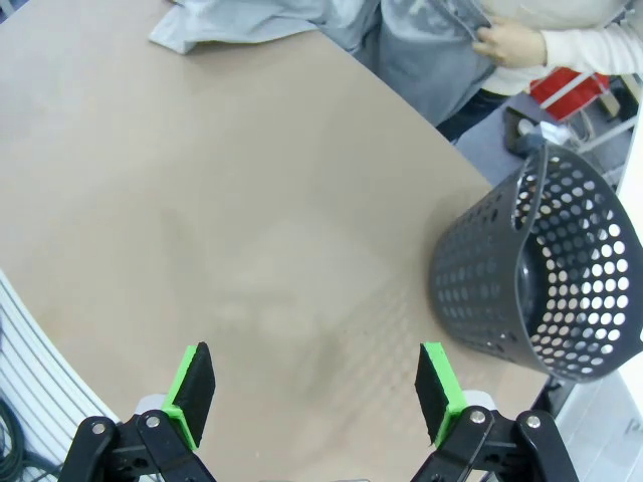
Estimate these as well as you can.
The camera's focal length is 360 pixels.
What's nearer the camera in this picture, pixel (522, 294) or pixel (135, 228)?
pixel (135, 228)
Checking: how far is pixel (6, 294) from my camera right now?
35.6 centimetres
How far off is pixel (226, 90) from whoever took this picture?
46.8 centimetres
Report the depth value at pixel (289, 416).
41.6 centimetres
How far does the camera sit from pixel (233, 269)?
43.1 centimetres
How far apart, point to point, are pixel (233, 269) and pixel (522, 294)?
42.7 centimetres
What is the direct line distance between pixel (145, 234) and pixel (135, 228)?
1.6 centimetres
